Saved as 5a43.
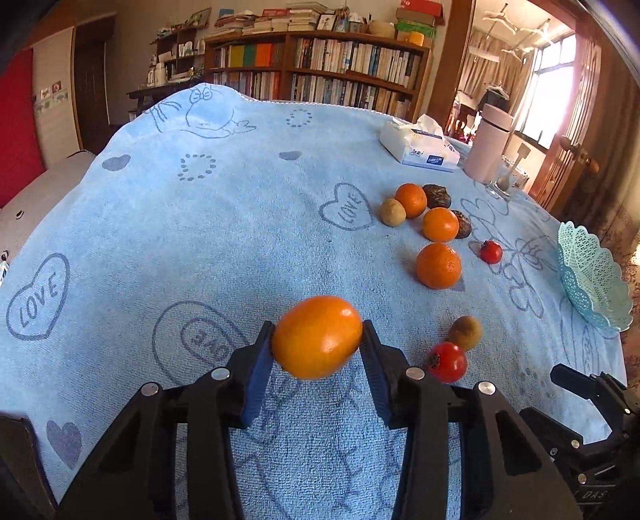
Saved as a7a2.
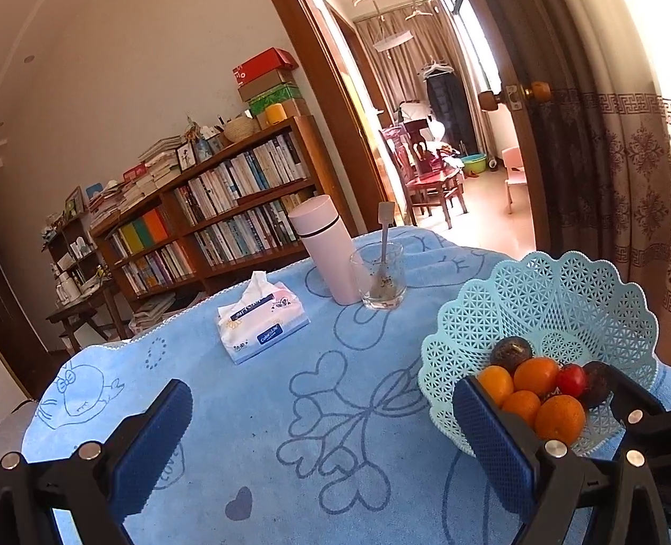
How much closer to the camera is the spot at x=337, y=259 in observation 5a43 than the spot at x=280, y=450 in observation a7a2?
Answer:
9.0 centimetres
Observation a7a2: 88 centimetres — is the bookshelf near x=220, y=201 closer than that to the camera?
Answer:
no
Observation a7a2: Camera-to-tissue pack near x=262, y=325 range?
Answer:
44.9 centimetres
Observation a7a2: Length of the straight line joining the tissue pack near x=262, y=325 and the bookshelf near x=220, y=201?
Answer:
121.8 centimetres
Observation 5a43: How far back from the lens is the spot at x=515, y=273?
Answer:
22.7 centimetres
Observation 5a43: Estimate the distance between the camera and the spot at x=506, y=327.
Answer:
17.6 centimetres
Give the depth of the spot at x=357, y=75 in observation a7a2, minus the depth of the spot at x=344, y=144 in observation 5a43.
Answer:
220.1 centimetres
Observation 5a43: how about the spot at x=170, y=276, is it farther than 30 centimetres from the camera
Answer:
no
